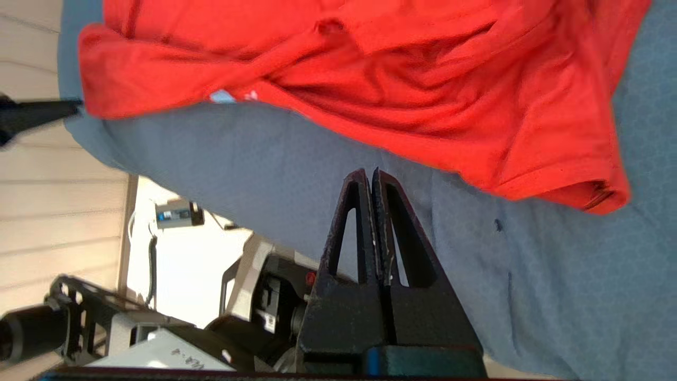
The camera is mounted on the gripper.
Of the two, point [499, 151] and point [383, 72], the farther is point [383, 72].
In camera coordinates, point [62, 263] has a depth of 132.6 centimeters.
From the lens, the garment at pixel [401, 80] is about 25.8 centimeters away.
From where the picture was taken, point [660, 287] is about 20.0 centimeters away.
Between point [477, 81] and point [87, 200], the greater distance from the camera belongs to point [87, 200].
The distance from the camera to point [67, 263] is 134.1 centimeters.
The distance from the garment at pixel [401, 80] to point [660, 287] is 21.1 centimeters.
